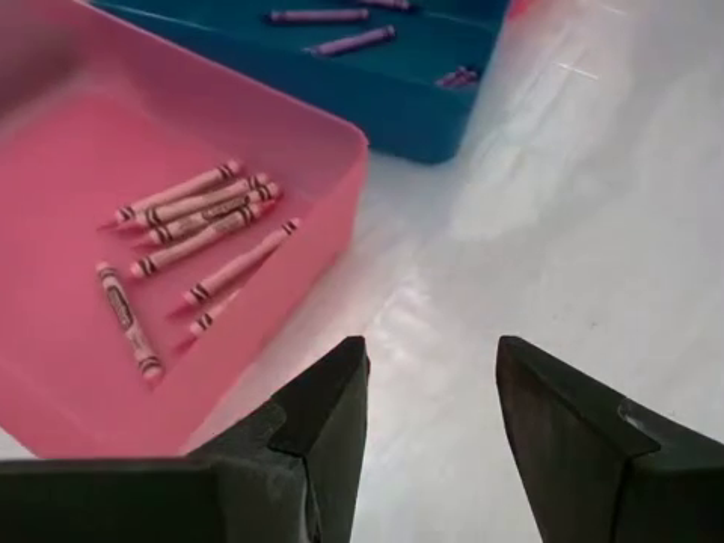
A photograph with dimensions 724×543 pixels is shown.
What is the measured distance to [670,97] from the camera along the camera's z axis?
0.381 meters

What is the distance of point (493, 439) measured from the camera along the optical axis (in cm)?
23.1

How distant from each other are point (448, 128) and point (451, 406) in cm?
15.8

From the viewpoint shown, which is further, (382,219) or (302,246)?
(382,219)

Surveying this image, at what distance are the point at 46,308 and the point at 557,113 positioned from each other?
358 mm

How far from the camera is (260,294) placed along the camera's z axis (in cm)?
21.5

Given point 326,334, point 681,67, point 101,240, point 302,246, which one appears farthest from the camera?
point 681,67

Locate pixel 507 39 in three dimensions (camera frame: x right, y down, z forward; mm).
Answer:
(125, -199, 415)

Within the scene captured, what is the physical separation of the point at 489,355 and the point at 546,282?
61 mm

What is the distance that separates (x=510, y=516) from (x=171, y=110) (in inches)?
12.41

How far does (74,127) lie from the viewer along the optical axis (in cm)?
33.7

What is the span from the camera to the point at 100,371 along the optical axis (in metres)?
0.244

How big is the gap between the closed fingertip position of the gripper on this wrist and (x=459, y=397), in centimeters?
14.4

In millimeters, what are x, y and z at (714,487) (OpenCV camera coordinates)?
(32, 20, 42)

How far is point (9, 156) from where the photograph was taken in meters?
0.322

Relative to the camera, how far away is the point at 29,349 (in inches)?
9.87

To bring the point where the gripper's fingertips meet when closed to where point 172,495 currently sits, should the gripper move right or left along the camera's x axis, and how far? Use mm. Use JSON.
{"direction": "left", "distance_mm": 30}

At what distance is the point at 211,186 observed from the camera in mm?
306

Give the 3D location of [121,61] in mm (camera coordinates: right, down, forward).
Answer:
(-159, -139, 331)

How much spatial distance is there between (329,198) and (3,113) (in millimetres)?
256

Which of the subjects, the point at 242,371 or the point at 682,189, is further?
the point at 682,189

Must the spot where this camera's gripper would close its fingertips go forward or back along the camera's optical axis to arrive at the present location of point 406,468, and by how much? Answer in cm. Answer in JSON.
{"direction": "forward", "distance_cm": 11.4}

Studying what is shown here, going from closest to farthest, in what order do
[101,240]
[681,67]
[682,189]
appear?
[101,240] → [682,189] → [681,67]

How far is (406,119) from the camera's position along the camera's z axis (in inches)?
11.28

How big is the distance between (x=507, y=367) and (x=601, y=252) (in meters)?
0.232

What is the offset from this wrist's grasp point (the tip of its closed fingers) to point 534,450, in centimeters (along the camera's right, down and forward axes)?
(1.4, 1.1, -2.6)
